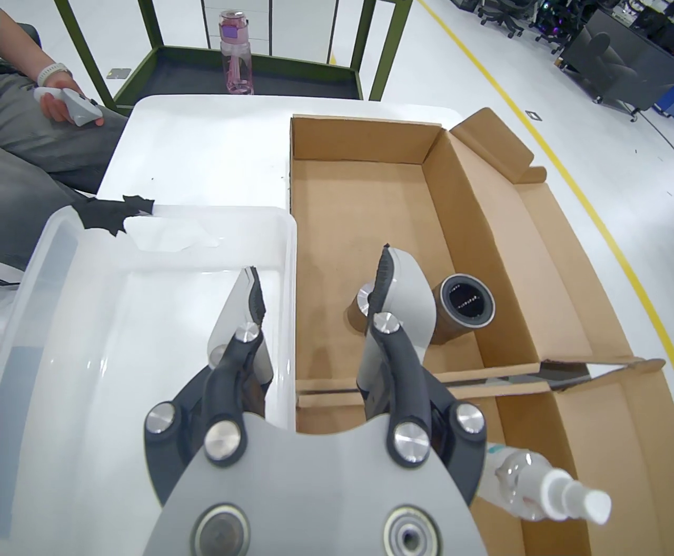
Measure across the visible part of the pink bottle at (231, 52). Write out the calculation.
Physical size ≈ 7.4 cm
Opposite edges: (221, 53), (250, 51)
Size in pixels = sqrt((250 - 221)^2 + (53 - 51)^2) = 29 px
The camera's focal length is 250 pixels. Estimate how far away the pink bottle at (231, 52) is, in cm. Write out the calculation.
Distance = focal length * physical size / size in pixels = 250 * 7.4 / 29 = 63.8 cm
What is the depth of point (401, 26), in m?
0.45
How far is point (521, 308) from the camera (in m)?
0.23
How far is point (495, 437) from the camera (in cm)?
23.6
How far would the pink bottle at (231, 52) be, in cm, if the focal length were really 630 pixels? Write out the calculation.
Distance = focal length * physical size / size in pixels = 630 * 7.4 / 29 = 160.8 cm
